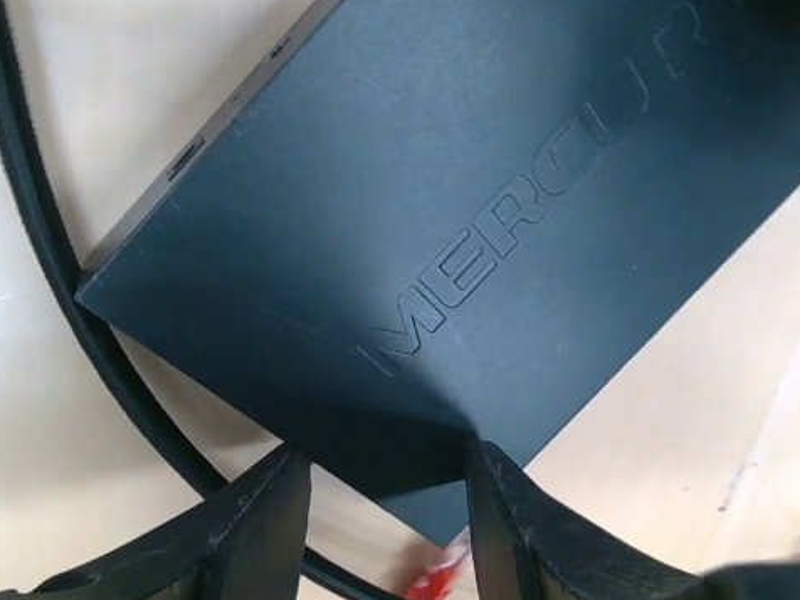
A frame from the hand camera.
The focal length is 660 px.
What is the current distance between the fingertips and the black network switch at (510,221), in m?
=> Approximately 0.057 m.
